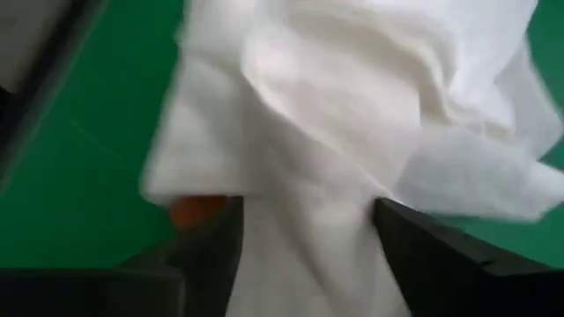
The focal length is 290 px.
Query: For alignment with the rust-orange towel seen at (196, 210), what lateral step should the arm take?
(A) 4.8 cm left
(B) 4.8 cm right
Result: A
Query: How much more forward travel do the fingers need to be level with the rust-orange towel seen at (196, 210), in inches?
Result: 0.3 in
